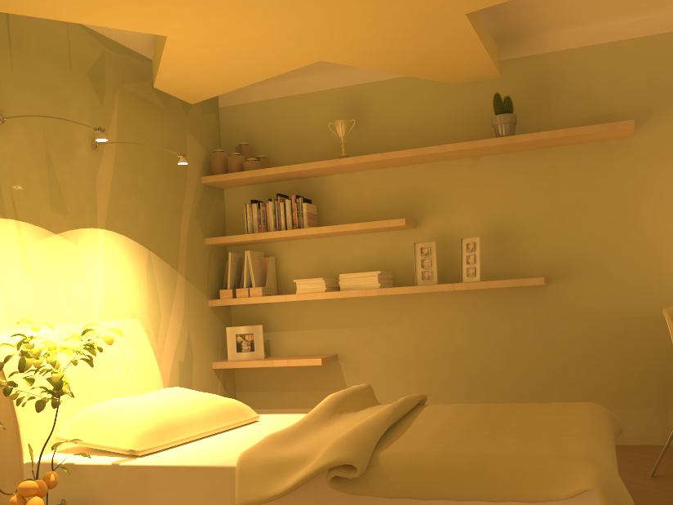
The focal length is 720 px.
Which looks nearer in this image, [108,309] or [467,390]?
[108,309]

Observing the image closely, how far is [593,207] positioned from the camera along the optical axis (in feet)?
13.7

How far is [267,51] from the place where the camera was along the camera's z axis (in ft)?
11.6

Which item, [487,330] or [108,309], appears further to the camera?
[487,330]

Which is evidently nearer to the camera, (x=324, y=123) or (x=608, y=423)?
(x=608, y=423)

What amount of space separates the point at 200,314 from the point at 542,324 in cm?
209

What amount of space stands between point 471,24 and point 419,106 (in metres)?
1.20

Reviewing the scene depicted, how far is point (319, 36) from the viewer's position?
11.1 ft

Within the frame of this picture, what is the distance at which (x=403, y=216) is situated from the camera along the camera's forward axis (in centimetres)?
455

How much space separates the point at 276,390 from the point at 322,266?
885 mm

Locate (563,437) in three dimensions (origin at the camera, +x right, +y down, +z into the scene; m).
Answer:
(0.75, 0.61, 2.39)

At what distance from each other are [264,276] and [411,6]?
7.19 feet

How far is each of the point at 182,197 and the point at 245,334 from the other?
3.12 feet

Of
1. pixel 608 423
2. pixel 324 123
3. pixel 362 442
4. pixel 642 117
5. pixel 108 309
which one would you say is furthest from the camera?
pixel 324 123

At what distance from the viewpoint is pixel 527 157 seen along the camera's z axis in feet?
14.2

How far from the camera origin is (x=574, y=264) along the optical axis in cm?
420

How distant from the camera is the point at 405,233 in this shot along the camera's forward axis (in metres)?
4.54

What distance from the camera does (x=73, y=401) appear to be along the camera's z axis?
10.2ft

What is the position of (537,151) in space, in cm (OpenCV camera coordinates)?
(119, -60, 430)

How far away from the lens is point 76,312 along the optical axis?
11.3 ft

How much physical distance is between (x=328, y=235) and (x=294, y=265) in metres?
0.36

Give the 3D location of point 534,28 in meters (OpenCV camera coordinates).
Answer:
(1.14, -1.28, 4.18)

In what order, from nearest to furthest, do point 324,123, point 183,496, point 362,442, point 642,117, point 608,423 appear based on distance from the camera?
point 362,442 < point 183,496 < point 608,423 < point 642,117 < point 324,123
